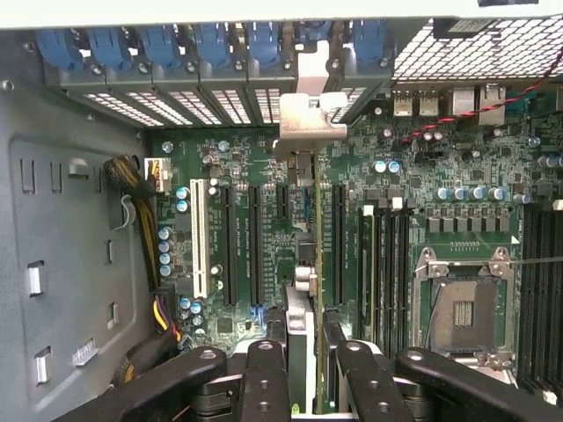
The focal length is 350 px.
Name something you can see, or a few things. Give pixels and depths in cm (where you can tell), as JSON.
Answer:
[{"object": "green motherboard", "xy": [264, 228], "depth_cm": 26.0}, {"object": "bare CPU socket", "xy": [463, 307], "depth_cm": 26.1}, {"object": "silvery bracket", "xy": [307, 111]}]

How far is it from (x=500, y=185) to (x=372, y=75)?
0.170 metres

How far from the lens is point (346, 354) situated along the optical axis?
10.2 centimetres

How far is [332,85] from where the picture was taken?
0.518 feet

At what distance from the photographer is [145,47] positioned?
133 mm

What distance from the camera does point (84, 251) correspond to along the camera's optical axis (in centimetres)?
18.0

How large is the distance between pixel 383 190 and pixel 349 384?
19.1 cm

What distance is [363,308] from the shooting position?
261 mm

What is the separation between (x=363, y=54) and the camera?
0.449 ft

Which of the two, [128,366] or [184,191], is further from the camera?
[184,191]

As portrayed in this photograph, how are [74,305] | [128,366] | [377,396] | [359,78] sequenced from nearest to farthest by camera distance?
[377,396] < [359,78] < [74,305] < [128,366]

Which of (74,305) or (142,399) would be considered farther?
(74,305)

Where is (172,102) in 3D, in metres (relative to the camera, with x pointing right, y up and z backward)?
(-0.055, 0.058, -0.178)

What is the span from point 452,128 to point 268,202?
0.146 meters

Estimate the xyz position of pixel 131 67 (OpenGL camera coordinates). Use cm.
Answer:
(-6.3, 6.3, -14.5)

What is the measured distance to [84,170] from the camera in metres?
0.178

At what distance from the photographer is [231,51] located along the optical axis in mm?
145

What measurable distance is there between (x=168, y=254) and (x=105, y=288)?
0.060 meters
